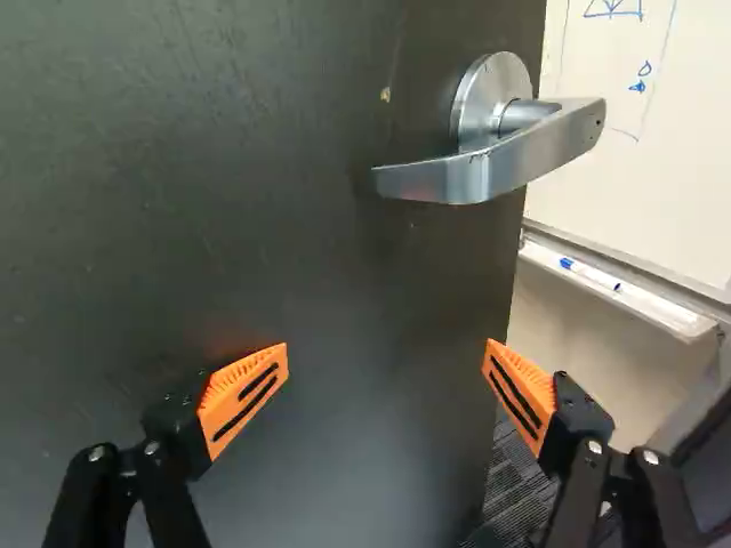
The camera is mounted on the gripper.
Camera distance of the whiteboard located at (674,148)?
39.6 centimetres
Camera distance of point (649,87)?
39.7 centimetres
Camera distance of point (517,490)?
79.5 centimetres
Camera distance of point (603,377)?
73.6 centimetres
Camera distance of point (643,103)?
40.9 centimetres
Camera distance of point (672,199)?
41.8 centimetres
